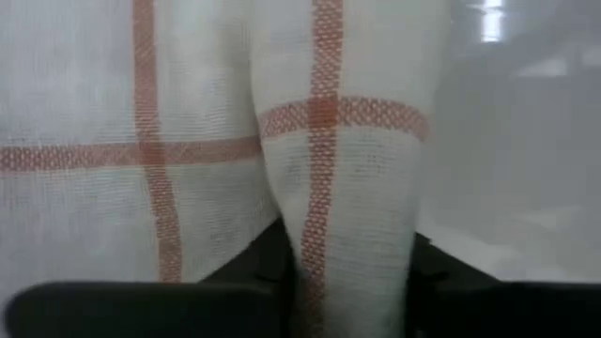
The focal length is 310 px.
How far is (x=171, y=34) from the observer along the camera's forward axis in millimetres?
101

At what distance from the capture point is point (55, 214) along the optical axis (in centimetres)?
9.5

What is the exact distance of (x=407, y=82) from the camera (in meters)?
0.072

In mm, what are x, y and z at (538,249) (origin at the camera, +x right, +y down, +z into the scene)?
(107, 35, 137)

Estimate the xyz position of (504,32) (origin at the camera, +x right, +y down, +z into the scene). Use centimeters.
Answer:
(9.2, -6.4, 13.8)

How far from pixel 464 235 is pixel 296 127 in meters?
0.099

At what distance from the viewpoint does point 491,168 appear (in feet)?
0.445

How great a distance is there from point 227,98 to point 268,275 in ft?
0.210

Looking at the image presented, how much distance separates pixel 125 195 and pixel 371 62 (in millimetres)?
87

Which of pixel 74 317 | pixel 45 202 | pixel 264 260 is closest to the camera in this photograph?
pixel 74 317

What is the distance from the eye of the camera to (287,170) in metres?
0.076

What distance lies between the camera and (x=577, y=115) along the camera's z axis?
151mm

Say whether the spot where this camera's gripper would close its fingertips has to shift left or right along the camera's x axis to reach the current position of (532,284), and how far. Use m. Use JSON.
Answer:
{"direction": "right", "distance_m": 0.018}

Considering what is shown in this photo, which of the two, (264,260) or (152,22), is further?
(152,22)

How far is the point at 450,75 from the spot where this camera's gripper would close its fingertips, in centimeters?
8.3

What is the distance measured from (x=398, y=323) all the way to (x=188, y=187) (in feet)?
0.249

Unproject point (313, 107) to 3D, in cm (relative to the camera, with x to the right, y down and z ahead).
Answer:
(0.2, -1.6, 7.3)

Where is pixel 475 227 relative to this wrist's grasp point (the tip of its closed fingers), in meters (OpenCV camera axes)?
(0.065, 0.005, 0.022)

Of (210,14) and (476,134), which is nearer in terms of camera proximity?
(210,14)

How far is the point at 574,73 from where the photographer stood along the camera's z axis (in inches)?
5.93

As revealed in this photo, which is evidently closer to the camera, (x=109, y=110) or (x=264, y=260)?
(x=264, y=260)

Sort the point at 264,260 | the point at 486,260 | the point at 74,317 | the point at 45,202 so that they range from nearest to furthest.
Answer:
the point at 74,317 < the point at 264,260 < the point at 45,202 < the point at 486,260

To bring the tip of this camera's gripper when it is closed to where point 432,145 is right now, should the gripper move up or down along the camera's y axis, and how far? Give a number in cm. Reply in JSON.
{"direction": "up", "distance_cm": 3.1}

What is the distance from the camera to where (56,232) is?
95 mm

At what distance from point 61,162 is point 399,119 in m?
0.102

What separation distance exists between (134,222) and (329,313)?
0.230ft

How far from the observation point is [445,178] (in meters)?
0.128
